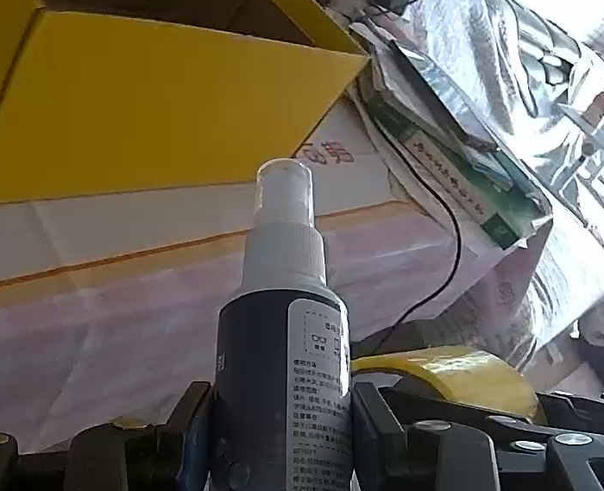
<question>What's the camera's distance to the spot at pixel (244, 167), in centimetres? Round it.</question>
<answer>In camera coordinates, the spot at pixel (244, 167) has a depth of 43 cm.</answer>
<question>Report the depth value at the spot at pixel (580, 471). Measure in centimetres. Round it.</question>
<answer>Relative to the camera, the spot at pixel (580, 471) sits at a depth of 8 cm.</answer>
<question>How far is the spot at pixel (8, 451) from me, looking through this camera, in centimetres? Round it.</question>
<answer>In this image, the depth of the spot at pixel (8, 451) is roughly 9 cm.</answer>
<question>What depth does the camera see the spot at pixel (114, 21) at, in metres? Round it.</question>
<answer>The spot at pixel (114, 21) has a depth from the camera of 0.26 m.</answer>
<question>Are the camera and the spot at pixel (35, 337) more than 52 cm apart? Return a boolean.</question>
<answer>False</answer>
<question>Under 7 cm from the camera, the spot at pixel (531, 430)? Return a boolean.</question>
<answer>False</answer>
